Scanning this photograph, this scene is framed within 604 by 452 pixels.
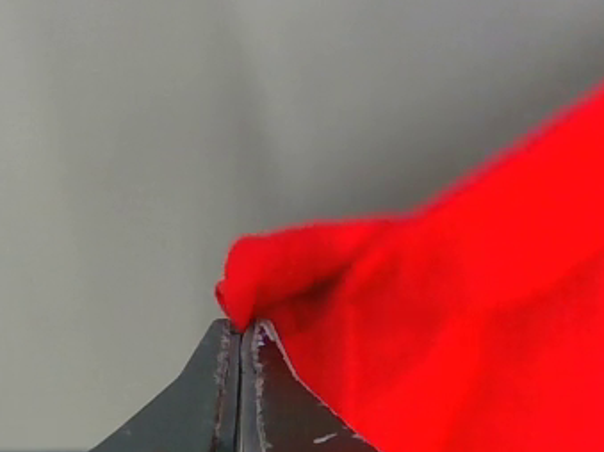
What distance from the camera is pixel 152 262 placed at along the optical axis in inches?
8.25

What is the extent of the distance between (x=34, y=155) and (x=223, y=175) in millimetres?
69

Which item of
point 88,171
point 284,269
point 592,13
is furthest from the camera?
point 88,171

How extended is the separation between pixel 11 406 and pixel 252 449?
6.87 inches

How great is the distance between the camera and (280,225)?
197 mm

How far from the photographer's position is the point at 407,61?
0.617 feet

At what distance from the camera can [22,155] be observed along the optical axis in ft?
0.740

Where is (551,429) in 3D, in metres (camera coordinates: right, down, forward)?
(0.067, 0.055, 0.191)

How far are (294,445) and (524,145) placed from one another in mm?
123

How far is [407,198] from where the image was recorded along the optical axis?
0.188 metres

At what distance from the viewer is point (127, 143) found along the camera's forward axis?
21.3 centimetres

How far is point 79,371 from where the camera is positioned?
0.711 ft

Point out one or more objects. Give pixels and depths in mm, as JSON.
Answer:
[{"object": "red t-shirt", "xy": [549, 283], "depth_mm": 192}]

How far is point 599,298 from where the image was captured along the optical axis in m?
0.189

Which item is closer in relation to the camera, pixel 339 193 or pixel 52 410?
pixel 339 193

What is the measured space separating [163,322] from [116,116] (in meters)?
0.066

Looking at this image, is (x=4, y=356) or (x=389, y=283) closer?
(x=389, y=283)

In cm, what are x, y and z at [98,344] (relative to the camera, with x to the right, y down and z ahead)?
(-6.4, 3.8, 21.5)
